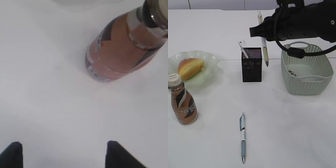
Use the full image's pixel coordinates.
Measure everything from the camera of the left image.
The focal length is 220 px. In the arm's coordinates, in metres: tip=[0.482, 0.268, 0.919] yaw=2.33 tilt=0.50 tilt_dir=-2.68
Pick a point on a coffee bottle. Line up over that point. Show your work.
Coffee bottle: at (131, 42)
Going straight down, the gripper lands at: (42, 138)
Gap right in the picture ≈ 0.064 m
Gap up in the picture ≈ 0.086 m
Picture right, in the arm's axes = (cos(yaw), sin(yaw)) = (cos(2.33), sin(2.33)) = (-0.688, 0.725)
Picture up, in the arm's axes = (-sin(yaw), cos(yaw)) = (-0.725, -0.688)
Move = gap right × picture right + gap up × picture up = 0.064 × (-0.688, 0.725) + 0.086 × (-0.725, -0.688) = (-0.106, -0.013) m
New position = tip + move = (0.482, 0.268) + (-0.106, -0.013) = (0.376, 0.255) m
Distance to move = √((-0.106)² + (-0.013)²) = 0.107 m
Already lined up (within 0.02 m)? 0.107 ≥ 0.02, so no
